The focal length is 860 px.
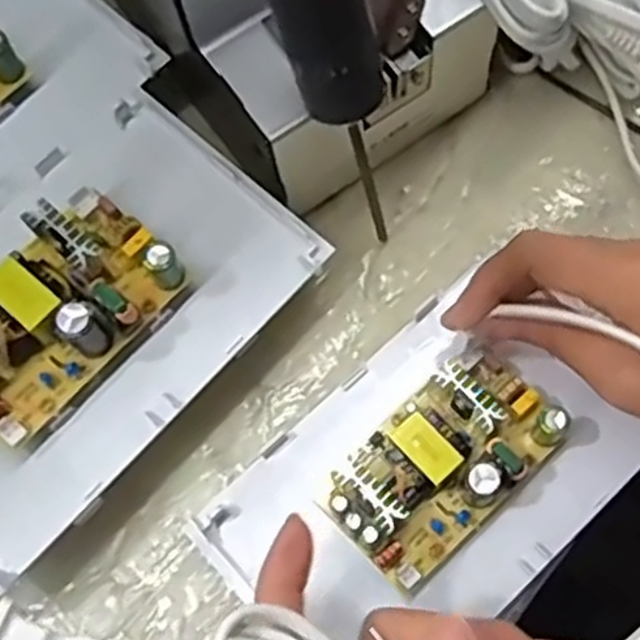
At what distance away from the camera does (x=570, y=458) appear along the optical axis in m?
0.371

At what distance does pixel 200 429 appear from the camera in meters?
0.392

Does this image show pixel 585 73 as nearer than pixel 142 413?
No

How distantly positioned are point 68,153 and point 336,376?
0.154 metres

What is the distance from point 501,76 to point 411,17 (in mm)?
95

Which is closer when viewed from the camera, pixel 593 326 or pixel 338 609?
pixel 593 326

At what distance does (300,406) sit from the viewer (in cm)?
39.4

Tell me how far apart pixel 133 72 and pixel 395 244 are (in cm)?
14.3

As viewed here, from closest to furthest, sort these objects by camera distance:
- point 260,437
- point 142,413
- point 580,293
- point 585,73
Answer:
point 580,293 < point 142,413 < point 260,437 < point 585,73

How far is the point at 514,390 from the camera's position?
36.7 centimetres

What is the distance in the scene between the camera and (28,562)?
1.099 ft

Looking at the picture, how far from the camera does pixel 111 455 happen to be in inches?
13.76

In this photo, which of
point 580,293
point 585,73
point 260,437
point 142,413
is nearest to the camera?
point 580,293

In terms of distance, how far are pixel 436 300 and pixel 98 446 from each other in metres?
0.162

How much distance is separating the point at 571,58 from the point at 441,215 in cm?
10.4

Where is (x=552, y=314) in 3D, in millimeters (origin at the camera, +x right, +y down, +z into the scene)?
(89, -2, 323)

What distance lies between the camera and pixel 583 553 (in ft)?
2.291

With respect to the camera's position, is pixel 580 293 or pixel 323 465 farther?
pixel 323 465

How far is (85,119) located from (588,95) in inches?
9.57

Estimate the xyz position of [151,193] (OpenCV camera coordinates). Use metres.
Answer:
(-0.072, -0.055, 0.385)

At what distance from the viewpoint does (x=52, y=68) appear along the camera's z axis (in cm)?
41.0

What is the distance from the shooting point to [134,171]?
0.390m

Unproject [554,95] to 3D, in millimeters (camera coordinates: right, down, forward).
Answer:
(120, -115, 437)
